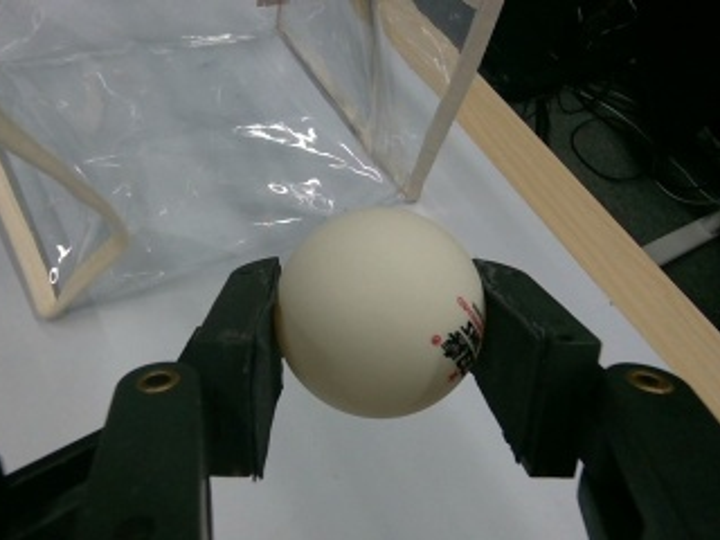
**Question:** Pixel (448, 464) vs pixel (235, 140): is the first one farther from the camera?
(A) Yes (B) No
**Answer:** (B)

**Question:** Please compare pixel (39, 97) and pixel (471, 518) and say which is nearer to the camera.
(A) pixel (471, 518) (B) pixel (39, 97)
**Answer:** (A)

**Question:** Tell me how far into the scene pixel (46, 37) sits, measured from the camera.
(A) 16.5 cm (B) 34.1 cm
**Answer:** (B)

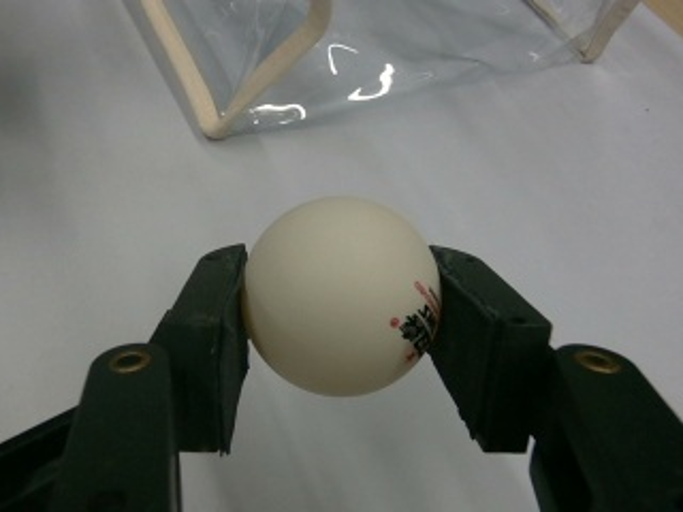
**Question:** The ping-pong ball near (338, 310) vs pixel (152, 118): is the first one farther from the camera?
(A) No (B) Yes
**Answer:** (A)

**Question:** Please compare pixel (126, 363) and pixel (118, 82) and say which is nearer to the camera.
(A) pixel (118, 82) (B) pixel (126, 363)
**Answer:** (B)

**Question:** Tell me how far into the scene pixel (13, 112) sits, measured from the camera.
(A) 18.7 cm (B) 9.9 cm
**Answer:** (A)

